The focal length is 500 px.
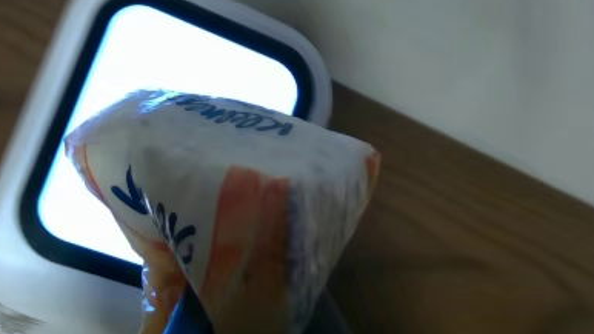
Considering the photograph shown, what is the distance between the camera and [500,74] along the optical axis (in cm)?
25.0

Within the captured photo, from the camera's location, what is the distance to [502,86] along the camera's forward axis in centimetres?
25.9

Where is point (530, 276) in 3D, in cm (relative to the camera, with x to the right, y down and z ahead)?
(13.2, 6.2, 30.5)

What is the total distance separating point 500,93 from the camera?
0.864 ft

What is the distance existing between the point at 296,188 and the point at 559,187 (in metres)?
0.31

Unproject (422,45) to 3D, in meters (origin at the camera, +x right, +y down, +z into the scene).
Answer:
(0.059, -0.058, 0.243)

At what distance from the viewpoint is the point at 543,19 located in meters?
0.21

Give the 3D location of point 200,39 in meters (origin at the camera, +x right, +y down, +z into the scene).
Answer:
(-0.031, -0.041, 0.154)

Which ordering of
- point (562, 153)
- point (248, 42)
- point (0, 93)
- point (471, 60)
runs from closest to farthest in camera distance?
point (248, 42) < point (0, 93) < point (471, 60) < point (562, 153)

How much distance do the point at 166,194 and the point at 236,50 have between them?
93mm

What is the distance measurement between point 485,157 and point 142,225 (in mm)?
272

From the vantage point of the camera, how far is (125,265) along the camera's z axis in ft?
0.47

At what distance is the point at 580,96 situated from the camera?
0.25m

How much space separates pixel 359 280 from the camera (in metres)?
0.25

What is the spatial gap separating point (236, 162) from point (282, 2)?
176mm

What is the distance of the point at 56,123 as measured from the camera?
137 millimetres

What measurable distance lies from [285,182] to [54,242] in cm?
9.7

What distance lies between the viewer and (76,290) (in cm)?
13.8

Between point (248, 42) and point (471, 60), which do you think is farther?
point (471, 60)

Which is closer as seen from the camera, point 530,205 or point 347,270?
point 347,270

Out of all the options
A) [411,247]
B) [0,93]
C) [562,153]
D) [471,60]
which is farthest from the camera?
[562,153]

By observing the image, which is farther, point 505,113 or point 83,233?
point 505,113
